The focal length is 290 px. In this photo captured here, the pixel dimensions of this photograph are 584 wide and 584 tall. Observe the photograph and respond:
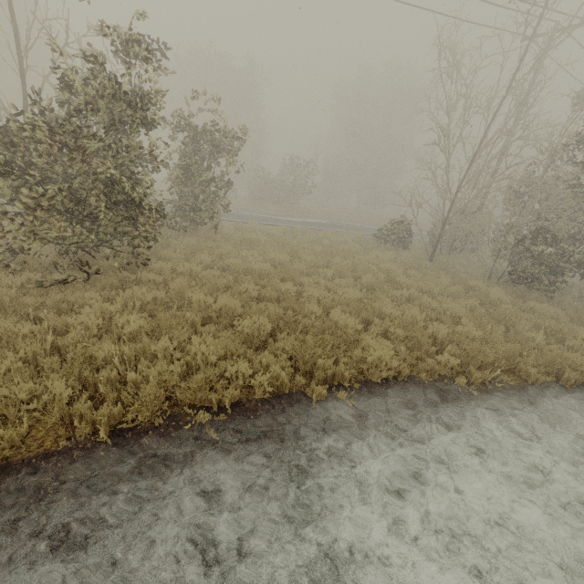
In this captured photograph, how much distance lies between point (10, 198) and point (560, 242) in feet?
58.2

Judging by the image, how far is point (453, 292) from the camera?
10.0 metres

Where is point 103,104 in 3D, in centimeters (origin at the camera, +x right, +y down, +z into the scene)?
(-332, -330, 514)

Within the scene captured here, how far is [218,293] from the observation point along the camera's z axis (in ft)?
24.1

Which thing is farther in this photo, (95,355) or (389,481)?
(95,355)

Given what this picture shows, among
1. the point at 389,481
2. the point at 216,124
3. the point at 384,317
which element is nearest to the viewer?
the point at 389,481

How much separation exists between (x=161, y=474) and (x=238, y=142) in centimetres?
1067

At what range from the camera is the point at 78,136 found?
5.89 m

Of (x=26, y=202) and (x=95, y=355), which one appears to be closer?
(x=95, y=355)

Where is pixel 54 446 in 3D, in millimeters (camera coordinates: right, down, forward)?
(-2765, 1799, 3396)

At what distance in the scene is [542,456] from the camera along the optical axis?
4.62 meters

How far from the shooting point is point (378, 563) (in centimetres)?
300

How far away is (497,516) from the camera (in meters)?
3.66

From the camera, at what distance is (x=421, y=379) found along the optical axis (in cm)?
584

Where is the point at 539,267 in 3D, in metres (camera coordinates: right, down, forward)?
(9.38, -0.92, 11.05)

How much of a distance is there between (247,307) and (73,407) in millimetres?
3904

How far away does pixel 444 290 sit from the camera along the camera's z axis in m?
11.0

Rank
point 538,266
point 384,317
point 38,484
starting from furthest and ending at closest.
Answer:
point 538,266, point 384,317, point 38,484

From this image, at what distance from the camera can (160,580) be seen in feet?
8.46

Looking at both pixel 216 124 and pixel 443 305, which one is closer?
pixel 443 305

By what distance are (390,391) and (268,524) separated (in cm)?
311

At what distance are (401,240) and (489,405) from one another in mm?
14568
